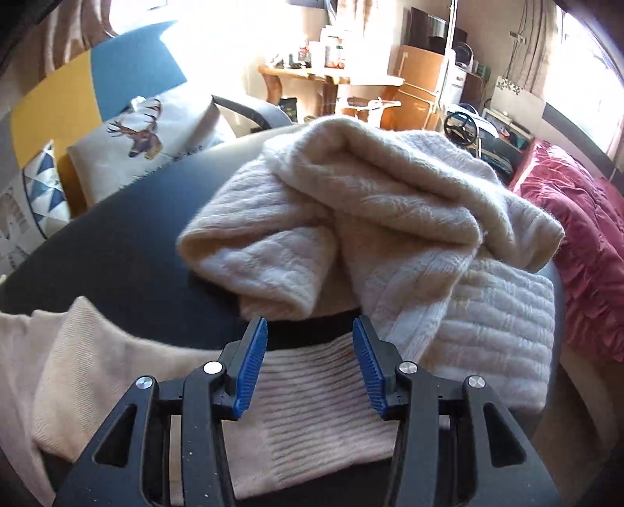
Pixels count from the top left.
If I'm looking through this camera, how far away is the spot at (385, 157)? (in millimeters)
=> 155 mm
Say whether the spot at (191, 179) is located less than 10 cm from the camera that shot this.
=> no
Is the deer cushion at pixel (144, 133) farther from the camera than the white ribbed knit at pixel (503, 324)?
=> yes
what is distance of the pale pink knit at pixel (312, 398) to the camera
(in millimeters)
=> 127 mm
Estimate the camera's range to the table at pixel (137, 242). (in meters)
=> 0.206 m
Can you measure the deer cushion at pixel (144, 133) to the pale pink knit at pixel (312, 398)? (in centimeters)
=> 73.2 cm
